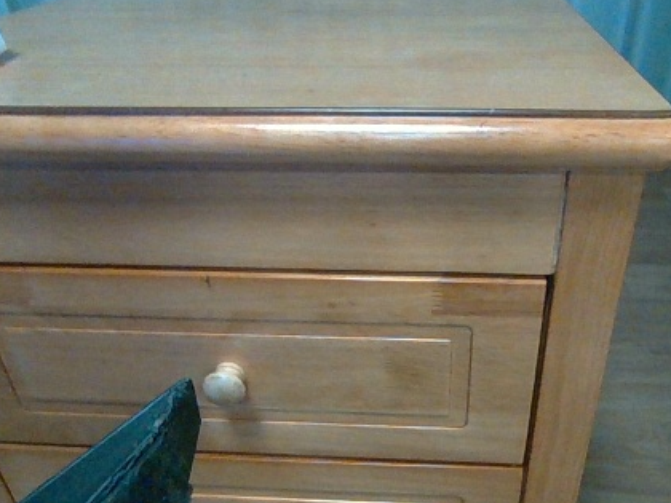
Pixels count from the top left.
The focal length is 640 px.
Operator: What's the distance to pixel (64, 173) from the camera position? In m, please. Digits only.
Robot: 0.312
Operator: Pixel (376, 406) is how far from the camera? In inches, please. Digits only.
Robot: 15.1
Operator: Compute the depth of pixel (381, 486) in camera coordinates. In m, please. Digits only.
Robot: 0.424
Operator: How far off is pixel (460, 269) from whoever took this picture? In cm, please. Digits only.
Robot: 32.4
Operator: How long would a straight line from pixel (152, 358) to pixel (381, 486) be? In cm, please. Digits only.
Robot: 17.2
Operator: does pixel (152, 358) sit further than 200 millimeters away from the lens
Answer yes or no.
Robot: yes
